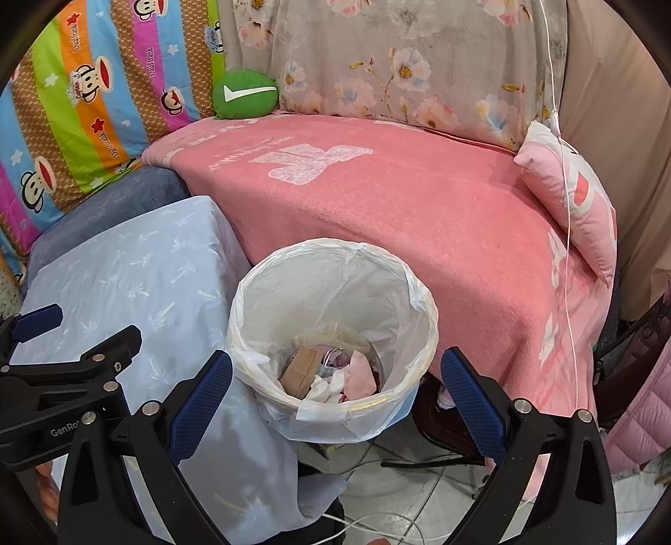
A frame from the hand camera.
the white plastic liner @ (336, 294) z distance from camera:
432 millimetres.
the green cushion @ (243, 94) distance to camera:
987 millimetres.
the white plastic liner @ (336, 294) distance from the pink blanket @ (399, 201):
192 millimetres.
